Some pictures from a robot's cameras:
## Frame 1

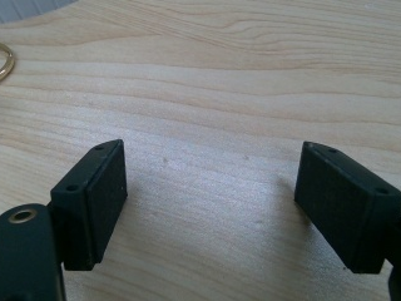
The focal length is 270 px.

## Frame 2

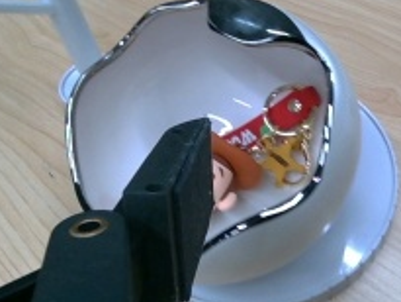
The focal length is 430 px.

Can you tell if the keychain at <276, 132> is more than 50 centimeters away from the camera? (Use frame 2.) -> nope
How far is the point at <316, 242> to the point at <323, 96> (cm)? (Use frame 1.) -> 7.0 centimeters
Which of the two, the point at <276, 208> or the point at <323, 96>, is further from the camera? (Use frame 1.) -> the point at <323, 96>
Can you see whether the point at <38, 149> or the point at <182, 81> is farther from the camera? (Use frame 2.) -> the point at <38, 149>
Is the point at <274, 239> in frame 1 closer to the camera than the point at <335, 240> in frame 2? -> yep
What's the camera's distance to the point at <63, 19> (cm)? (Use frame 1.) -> 15.1 centimeters
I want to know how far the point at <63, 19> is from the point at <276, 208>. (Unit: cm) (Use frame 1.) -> 15.2 centimeters
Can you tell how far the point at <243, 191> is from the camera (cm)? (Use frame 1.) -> 10.7 centimeters
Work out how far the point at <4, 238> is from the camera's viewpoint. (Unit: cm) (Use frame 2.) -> 28.0 centimeters
